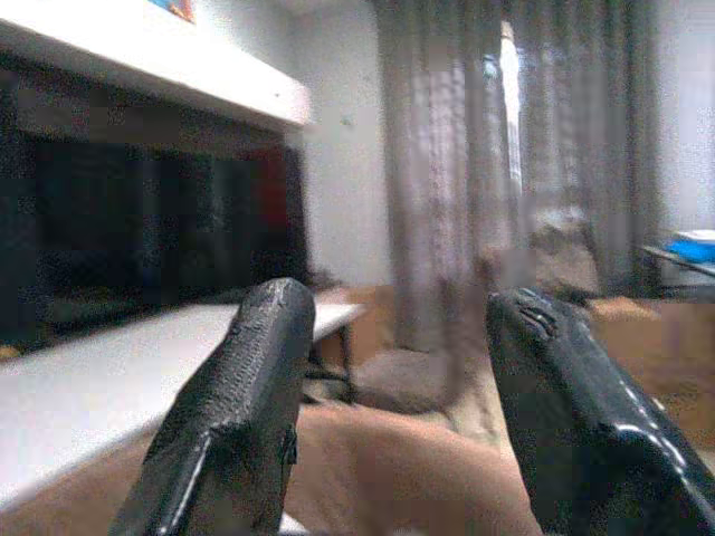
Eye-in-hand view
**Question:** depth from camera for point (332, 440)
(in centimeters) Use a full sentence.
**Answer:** The camera is separated from point (332, 440) by 67.3 centimeters.

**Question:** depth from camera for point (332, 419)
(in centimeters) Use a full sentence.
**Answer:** The camera is separated from point (332, 419) by 71.4 centimeters.

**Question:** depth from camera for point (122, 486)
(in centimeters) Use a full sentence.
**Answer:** The camera is separated from point (122, 486) by 55.3 centimeters.

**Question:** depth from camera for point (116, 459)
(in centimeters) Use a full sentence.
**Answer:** The camera is separated from point (116, 459) by 60.0 centimeters.

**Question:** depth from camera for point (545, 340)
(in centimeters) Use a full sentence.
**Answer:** The camera is separated from point (545, 340) by 7.5 centimeters.

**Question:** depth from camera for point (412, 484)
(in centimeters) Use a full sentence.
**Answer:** The camera is separated from point (412, 484) by 63.7 centimeters.

